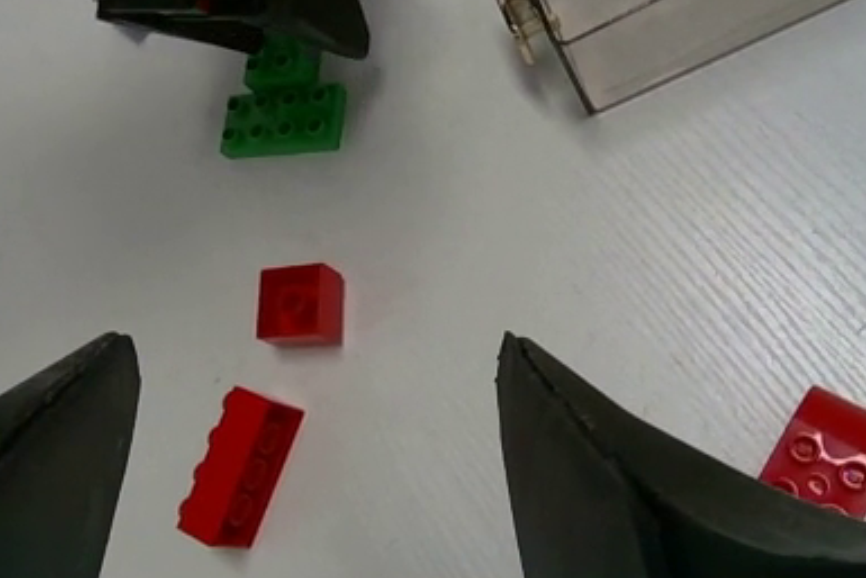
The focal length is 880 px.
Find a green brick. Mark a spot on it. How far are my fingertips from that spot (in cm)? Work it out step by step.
Where the fingertips would meet: pixel (316, 359), depth ≈ 14.9 cm
Green brick: pixel (291, 122), depth ≈ 42.5 cm
Ahead = object depth - fingertip depth = 42.5 - 14.9 = 27.6 cm
Right of the fingertips ≈ -2.4 cm
Down from the fingertips ≈ -8.3 cm
Distance = sqrt(ahead^2 + right^2 + down^2) = sqrt(27.6^2 + (-2.4)^2 + (-8.3)^2) = 28.9 cm
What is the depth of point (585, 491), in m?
0.098
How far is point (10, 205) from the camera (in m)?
0.513
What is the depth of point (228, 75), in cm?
46.8
